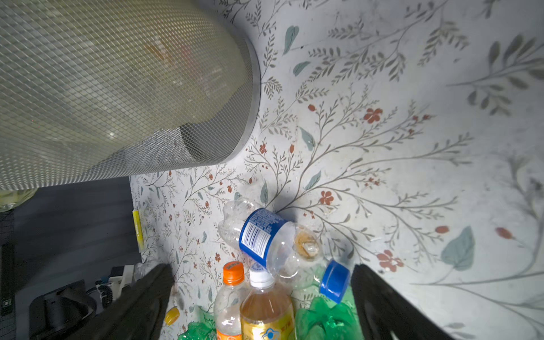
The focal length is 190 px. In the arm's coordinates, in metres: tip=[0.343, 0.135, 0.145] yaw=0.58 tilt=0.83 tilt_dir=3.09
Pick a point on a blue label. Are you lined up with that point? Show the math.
Blue label: at (263, 223)
Where the gripper would land if it went straight down: (350, 219)
Error right in the image ≈ -0.079 m
Error up in the image ≈ -0.009 m
Image right, in the arm's axes = (cos(yaw), sin(yaw)) = (cos(0.58), sin(0.58)) = (0.836, 0.548)
Image up, in the arm's axes = (-sin(yaw), cos(yaw)) = (-0.548, 0.836)
Move = error right × image right + error up × image up = -0.079 × (0.836, 0.548) + (-0.009) × (-0.548, 0.836) = (-0.061, -0.051) m
New position = tip + move = (0.343, 0.135) + (-0.061, -0.051) = (0.282, 0.084) m
Distance to move = √((-0.061)² + (-0.051)²) = 0.080 m
Lined up (within 0.02 m)? 0.080 ≥ 0.02, so no
